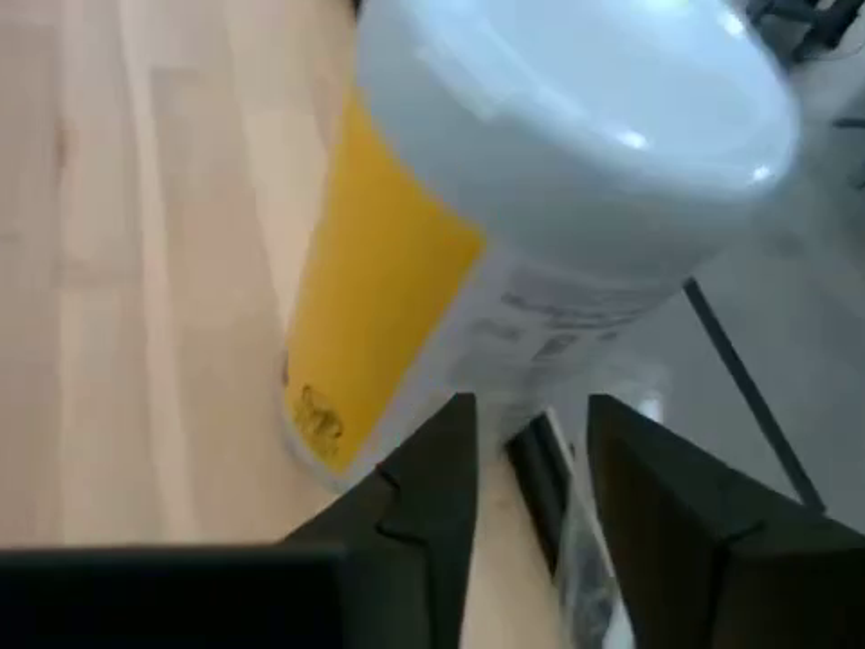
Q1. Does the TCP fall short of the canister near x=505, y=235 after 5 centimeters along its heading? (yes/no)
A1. no

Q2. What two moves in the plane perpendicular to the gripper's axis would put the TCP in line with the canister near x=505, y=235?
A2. left 0.6 centimeters; up 3.0 centimeters

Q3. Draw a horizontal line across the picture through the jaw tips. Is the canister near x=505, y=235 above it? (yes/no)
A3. yes

